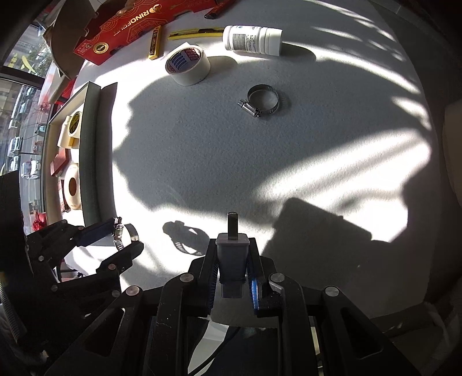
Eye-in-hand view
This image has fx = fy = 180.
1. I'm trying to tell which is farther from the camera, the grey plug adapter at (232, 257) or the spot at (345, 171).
The spot at (345, 171)
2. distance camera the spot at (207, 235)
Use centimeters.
20.1 cm
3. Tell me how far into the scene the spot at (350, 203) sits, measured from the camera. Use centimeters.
17.0 cm
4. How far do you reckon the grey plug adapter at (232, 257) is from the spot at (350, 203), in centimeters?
15.2 cm
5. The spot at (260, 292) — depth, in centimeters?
7.2 cm
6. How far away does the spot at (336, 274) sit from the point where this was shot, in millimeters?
176 mm
